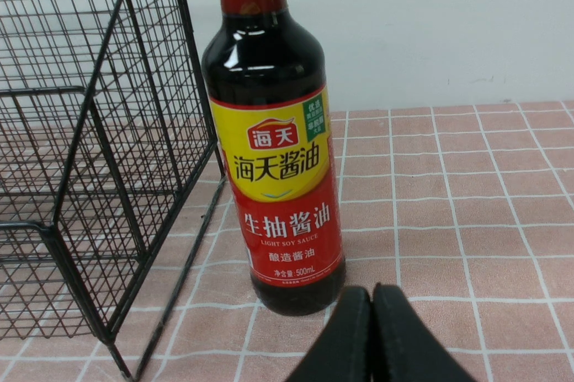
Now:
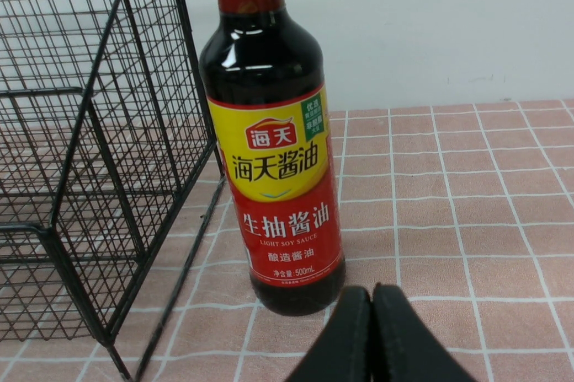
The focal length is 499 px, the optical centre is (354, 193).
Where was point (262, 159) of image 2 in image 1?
[264, 159]
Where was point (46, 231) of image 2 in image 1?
[47, 229]
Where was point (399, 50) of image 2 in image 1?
[400, 51]
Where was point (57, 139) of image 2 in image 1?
[59, 138]
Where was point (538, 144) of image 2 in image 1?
[538, 145]
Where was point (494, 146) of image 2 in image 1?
[494, 147]
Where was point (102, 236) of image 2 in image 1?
[104, 235]
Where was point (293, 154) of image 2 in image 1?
[294, 154]
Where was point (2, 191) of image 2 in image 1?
[3, 190]
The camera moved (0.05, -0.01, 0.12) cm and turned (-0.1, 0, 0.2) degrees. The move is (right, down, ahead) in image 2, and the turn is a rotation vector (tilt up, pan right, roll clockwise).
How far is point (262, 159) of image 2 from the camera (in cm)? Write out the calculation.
Match in image 1: (264, 159)
Lens distortion: small
Corrected for the turn = (264, 159) rotated by (0.1, 0, -0.2) degrees = (264, 158)
Shift in x = 264 - 262 = 2 px, too small to triangulate
Depth by eye ≈ 24.3 cm
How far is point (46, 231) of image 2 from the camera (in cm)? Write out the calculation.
Match in image 1: (47, 229)
Lens distortion: small
Corrected for the turn = (47, 229) rotated by (0.1, 0, -0.2) degrees = (47, 229)
Shift in y = 229 - 231 = -2 px, too small to triangulate
Depth by eye ≈ 21.6 cm
